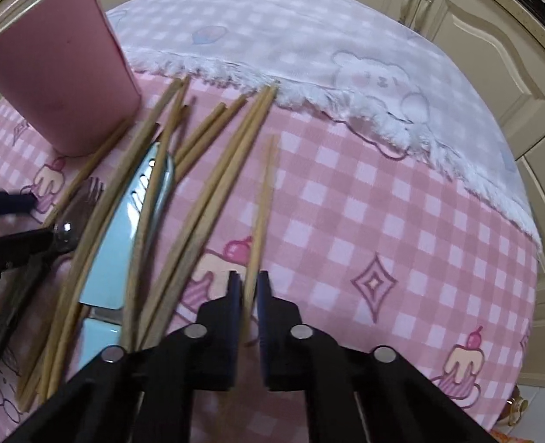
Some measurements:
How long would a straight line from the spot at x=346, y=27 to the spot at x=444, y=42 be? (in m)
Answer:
Approx. 0.465 m.
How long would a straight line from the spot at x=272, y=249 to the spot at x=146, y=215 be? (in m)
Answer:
Approx. 0.066 m.
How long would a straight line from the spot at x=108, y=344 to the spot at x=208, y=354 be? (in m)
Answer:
Approx. 0.077 m.
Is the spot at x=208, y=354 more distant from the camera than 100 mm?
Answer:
No.
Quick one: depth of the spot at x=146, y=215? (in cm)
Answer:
Approx. 12.5 cm.
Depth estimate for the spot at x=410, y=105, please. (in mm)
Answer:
Approx. 164 mm.
